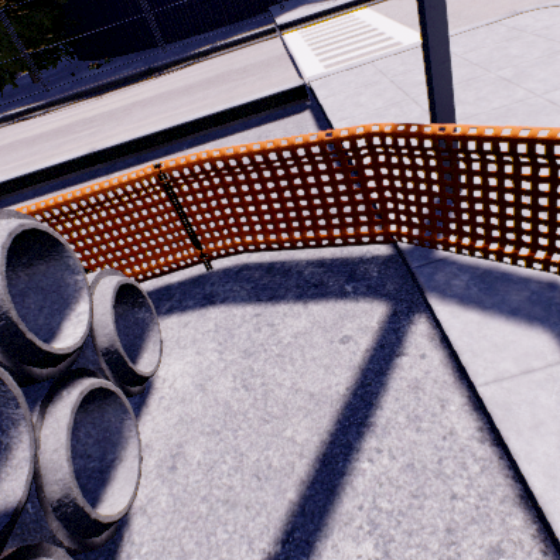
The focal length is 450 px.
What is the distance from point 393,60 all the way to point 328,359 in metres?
6.99

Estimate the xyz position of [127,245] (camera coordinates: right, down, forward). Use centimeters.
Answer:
(-155, -37, 472)

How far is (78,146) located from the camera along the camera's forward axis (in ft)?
36.1

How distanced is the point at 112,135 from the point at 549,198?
1032 centimetres

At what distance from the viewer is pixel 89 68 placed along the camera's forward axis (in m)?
19.6

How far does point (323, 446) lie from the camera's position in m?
3.00

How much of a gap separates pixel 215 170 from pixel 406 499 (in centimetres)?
303

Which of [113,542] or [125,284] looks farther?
[125,284]

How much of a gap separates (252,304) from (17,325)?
2129 millimetres

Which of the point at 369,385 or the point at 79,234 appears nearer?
the point at 369,385

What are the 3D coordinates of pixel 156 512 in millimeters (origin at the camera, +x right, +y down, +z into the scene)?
(-774, 1464, 3032)

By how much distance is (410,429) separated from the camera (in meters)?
2.89

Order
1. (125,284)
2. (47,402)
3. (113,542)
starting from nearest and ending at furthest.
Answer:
1. (47,402)
2. (113,542)
3. (125,284)

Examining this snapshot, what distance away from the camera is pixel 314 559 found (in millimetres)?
2527

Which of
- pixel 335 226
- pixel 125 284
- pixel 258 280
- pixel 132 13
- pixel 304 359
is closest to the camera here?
pixel 304 359

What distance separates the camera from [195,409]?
356 centimetres

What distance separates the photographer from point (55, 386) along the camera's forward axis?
2.82m

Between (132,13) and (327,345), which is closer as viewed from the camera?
(327,345)

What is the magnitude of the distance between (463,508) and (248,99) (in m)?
8.23

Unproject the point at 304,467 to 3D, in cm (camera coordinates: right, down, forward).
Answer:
(16, 117, 293)

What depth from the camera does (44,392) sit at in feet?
8.99

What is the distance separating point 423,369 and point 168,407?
77.2 inches

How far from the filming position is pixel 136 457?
330 cm
